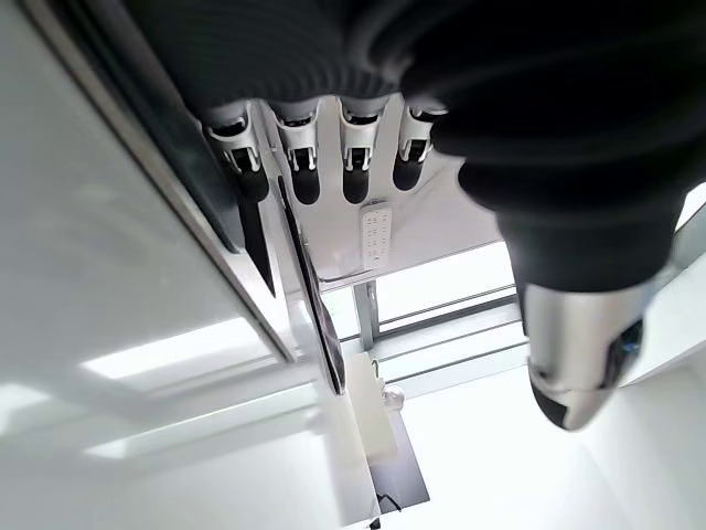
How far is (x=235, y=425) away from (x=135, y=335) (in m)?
0.05

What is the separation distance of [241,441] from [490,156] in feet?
0.35

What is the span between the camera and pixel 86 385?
0.06m

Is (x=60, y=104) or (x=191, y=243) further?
(x=191, y=243)

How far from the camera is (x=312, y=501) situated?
172mm

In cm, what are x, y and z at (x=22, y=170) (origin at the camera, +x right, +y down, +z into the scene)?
(-5.2, -1.7, 5.4)

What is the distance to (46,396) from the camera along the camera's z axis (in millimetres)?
53

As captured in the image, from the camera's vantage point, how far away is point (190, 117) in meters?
0.09

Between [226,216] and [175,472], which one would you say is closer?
[175,472]

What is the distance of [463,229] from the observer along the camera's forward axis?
3.008ft

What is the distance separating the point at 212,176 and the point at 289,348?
0.298 feet

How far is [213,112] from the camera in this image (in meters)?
0.09

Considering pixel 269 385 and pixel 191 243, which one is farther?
pixel 269 385

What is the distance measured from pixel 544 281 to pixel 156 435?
0.281 ft

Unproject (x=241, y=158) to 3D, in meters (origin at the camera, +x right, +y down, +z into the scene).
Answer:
(-0.041, -0.045, 0.125)

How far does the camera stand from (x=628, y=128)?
0.05 m

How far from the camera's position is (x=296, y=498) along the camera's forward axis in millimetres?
149
